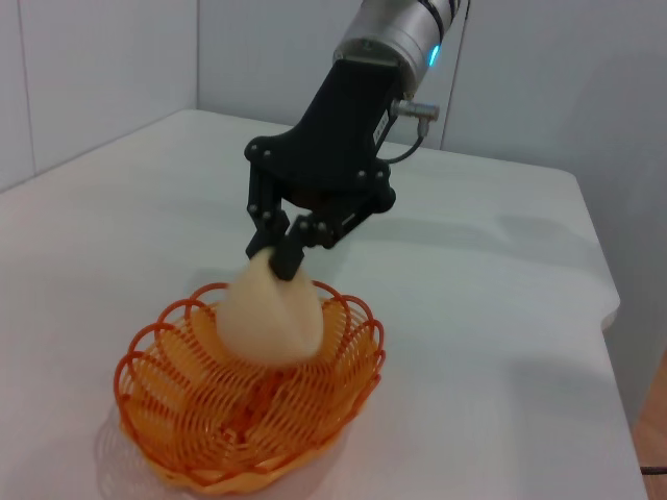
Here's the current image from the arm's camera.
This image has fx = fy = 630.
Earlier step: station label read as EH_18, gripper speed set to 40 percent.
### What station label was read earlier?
The station label was EH_18.

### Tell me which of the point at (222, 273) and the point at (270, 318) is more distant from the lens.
point at (222, 273)

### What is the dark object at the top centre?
A black robot gripper

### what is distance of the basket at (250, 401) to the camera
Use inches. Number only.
14.5

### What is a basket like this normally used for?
It is normally used for holding or serving things such as bread or fruit.

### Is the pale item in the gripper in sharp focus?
No, it looks blurry and lacks clear detail.

